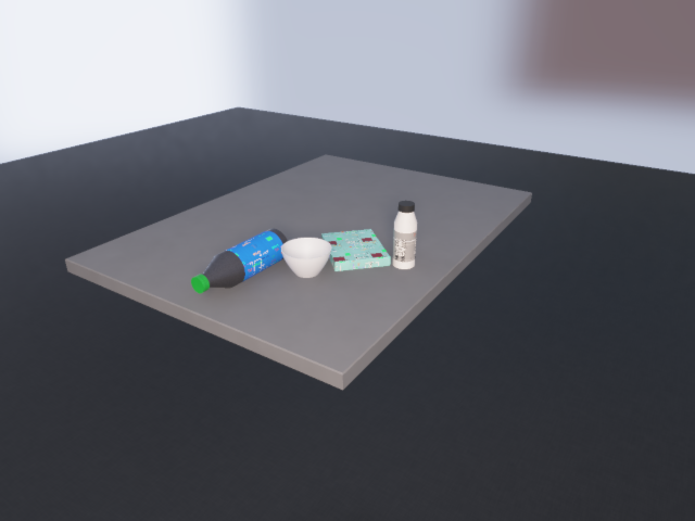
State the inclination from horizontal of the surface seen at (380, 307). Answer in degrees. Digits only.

0

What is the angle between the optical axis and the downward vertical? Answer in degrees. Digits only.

63

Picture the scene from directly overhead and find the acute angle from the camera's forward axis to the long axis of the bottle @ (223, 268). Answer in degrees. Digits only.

35

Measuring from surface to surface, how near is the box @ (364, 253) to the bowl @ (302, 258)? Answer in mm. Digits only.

15

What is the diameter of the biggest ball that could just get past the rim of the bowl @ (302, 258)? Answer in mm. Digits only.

89

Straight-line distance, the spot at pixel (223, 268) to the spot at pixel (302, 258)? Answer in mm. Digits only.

136

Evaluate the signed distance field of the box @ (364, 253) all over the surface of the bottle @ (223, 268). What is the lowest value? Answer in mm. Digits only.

78

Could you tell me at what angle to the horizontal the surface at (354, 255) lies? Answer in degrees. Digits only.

2

